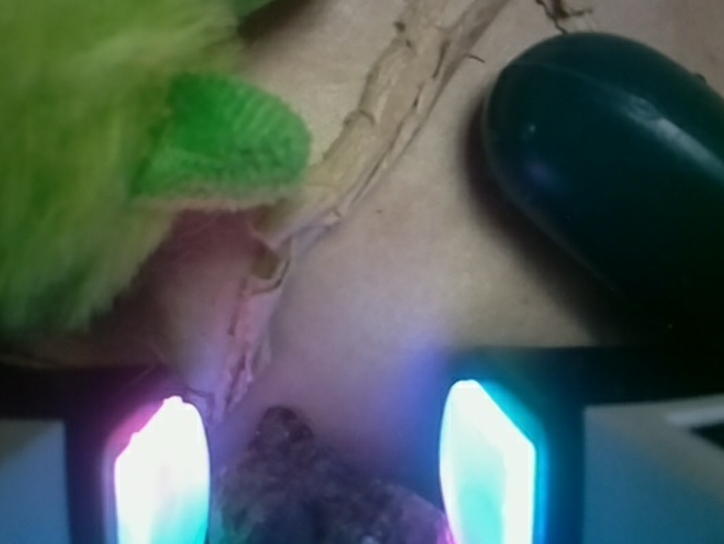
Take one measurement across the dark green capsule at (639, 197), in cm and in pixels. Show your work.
Physical size ≈ 2.5 cm
Edges: (585, 263), (722, 98)
Size in the image = √((722 − 585)² + (263 − 98)²) = 214 px
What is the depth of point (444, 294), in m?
0.063
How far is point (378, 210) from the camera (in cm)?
6.1
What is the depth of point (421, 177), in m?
0.061
